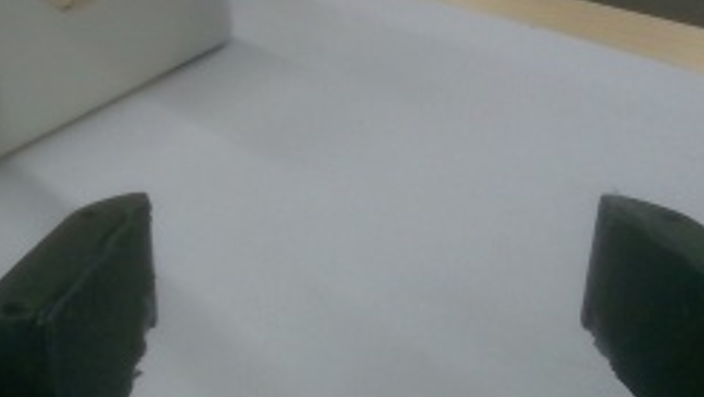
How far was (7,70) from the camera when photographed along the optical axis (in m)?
0.324

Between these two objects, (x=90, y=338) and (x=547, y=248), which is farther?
(x=547, y=248)

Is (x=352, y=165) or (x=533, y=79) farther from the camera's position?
(x=533, y=79)

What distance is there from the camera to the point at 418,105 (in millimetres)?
360

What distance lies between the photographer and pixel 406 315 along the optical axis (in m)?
0.252

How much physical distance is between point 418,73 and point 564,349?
205 millimetres

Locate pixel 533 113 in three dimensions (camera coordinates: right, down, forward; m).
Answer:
(0.098, -0.047, 0.347)

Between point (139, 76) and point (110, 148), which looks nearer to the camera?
point (110, 148)

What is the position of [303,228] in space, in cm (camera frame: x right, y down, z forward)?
(-2.3, 1.4, 29.2)

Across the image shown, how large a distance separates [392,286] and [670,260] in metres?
0.186

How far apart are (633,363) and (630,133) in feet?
0.872

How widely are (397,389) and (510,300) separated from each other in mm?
61

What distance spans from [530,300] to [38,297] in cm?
21.8

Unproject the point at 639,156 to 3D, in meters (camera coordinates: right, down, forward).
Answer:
(0.141, -0.021, 0.316)

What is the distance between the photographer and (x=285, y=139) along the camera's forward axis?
0.343 metres

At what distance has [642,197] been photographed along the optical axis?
0.294m

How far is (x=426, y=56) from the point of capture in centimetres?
40.2

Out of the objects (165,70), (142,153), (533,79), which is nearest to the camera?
(142,153)

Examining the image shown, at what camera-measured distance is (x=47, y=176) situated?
0.333 metres

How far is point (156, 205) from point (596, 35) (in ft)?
1.074

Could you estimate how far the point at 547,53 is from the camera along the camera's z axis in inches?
15.52

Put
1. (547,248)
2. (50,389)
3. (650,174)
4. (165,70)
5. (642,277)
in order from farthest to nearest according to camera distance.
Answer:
(165,70), (650,174), (547,248), (642,277), (50,389)

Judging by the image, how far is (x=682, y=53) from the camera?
42.3cm
